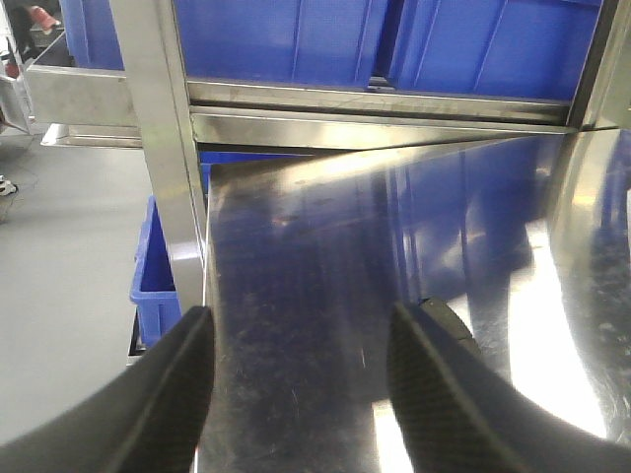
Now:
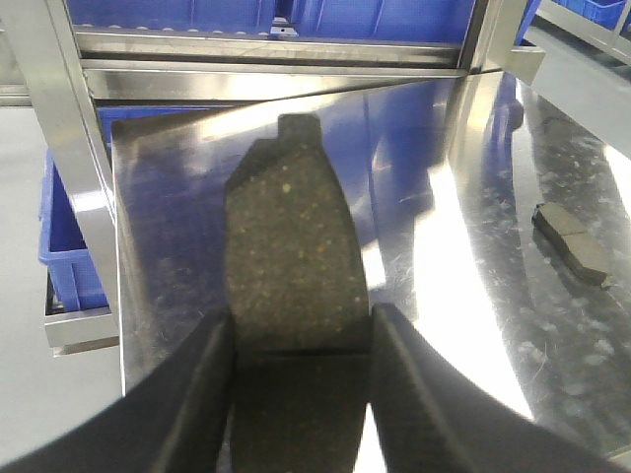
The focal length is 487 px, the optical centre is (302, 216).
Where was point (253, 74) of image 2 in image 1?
[349, 124]
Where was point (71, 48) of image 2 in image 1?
[182, 96]
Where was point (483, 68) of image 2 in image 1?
[596, 125]
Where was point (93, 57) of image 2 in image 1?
[200, 104]
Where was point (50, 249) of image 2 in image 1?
[141, 289]
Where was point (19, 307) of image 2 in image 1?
[106, 347]
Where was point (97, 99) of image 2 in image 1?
[200, 142]
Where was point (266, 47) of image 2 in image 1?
[362, 100]
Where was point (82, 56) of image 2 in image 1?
[191, 103]
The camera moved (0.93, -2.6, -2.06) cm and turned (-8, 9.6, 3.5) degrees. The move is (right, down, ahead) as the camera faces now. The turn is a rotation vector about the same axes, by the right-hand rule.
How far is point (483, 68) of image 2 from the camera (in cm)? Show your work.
Match in image 1: (596, 125)
Lens distortion: small
Without the rotation = (596, 125) rotated by (8, -9.6, -3.5) degrees = (495, 48)
Parallax in y = 48 − 68 = -20 px
Pixels from centre = 48 − 216 = -168 px
Depth = (focal length × move down − pixels from centre × move ahead) ÷ parallax = (487 × (-2.6) − (-168) × (-2.06)) ÷ (-20) = (-1266.2 − 346.08) ÷ (-20) = -1612.28 ÷ (-20) = 80.6 cm
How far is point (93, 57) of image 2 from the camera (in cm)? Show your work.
Match in image 1: (200, 104)
Lens distortion: small
Without the rotation = (200, 104) rotated by (8, -9.6, -3.5) degrees = (94, 31)
Parallax in y = 31 − 57 = -26 px
Pixels from centre = 31 − 216 = -185 px
Depth = (focal length × move down − pixels from centre × move ahead) ÷ parallax = (487 × (-2.6) − (-185) × (-2.06)) ÷ (-26) = (-1266.2 − 381.1) ÷ (-26) = -1647.3 ÷ (-26) = 63.4 cm
